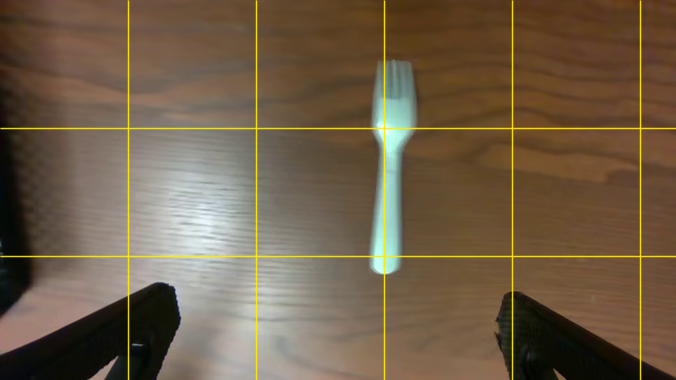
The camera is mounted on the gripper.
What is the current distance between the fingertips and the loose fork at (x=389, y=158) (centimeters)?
16.0
